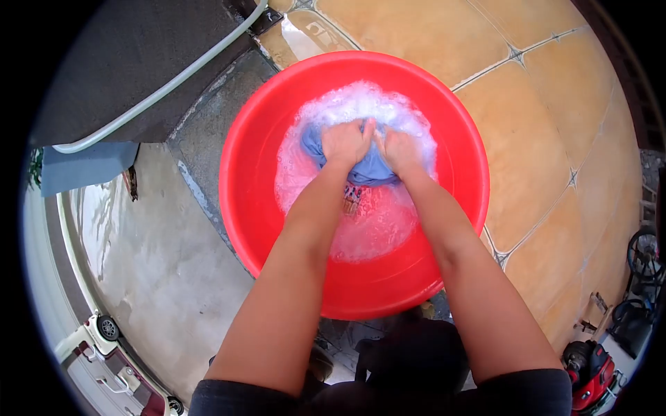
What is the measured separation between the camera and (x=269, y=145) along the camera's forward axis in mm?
395

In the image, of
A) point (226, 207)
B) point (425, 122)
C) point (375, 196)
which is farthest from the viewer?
point (375, 196)

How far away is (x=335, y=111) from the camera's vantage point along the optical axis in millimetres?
400

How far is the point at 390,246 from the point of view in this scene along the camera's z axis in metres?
0.494

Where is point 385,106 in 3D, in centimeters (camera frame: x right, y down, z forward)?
(7.5, -22.1, 38.6)

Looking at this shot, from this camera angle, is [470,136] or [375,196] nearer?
[470,136]

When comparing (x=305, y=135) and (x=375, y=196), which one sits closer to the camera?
(x=305, y=135)

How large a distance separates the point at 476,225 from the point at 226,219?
18.00 inches

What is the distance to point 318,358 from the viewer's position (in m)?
0.579

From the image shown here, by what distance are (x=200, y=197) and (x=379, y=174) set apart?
19.26 inches

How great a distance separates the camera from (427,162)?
0.451m

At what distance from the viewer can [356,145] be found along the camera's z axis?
38.9 cm

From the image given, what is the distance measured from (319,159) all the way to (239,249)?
0.789 feet

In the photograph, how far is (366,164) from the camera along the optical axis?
0.418 meters

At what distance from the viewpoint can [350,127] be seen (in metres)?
0.391

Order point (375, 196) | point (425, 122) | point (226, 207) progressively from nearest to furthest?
point (226, 207), point (425, 122), point (375, 196)

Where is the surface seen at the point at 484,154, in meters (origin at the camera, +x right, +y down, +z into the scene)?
(0.253, -0.114, 0.324)

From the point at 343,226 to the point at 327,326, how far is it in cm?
31.5

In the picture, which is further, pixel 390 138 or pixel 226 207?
pixel 390 138

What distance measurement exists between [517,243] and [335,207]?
0.592m

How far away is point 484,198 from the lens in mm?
338

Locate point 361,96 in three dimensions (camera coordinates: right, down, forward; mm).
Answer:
(26, -240, 377)

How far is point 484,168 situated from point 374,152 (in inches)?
8.69
